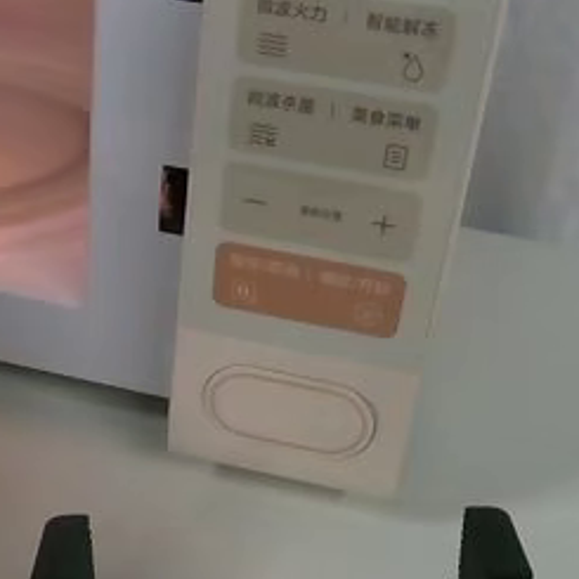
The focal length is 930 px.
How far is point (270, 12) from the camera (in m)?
0.256
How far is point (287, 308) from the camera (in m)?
0.293
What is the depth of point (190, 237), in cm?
29.0
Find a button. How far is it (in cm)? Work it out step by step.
Location: (277, 407)
Opposite edges: (203, 391), (374, 429)
Apparent span = sqrt((374 - 203)^2 + (429 - 391)^2) = 175 px
Physical span ≈ 5.8 cm
Depth = focal length * physical span / apparent span = 930 * 5.8 / 175 = 30.8 cm
